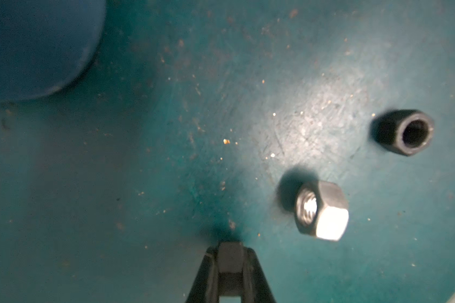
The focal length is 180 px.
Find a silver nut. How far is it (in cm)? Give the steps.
Pixel: (322, 209)
Edge pixels: (315, 237), (327, 182)
Apparent size = sqrt((327 - 315)^2 + (237 - 182)^2) = 56 px
Actual size ≈ 2.3 cm
Distance = focal length * actual size / apparent size = 180 * 2.3 / 56 = 7.4 cm
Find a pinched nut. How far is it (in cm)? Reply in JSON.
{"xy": [228, 265], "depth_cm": 7.8}
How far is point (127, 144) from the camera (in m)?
0.086
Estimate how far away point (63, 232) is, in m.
0.095
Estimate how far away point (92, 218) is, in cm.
9.4
